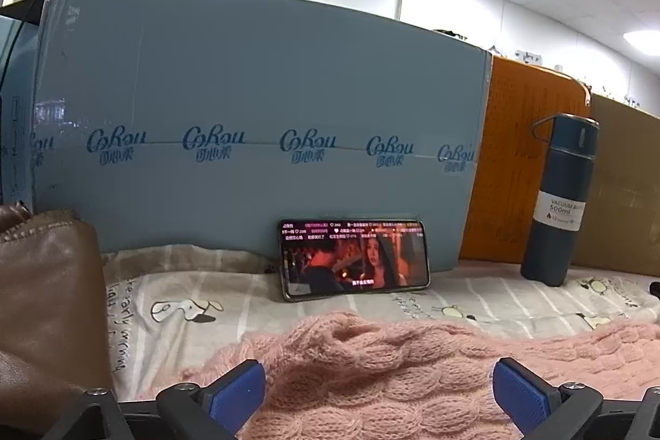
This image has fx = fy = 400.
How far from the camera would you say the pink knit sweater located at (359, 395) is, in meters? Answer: The pink knit sweater located at (359, 395) sits about 0.178 m away.
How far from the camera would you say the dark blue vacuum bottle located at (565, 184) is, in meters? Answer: The dark blue vacuum bottle located at (565, 184) sits about 0.456 m away.
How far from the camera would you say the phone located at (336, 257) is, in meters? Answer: The phone located at (336, 257) sits about 0.378 m away.
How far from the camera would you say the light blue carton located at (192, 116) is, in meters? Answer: The light blue carton located at (192, 116) sits about 0.290 m away.
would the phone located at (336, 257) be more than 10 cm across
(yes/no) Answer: no
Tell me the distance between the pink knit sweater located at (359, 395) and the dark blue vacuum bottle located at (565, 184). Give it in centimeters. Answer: approx 40.0 cm
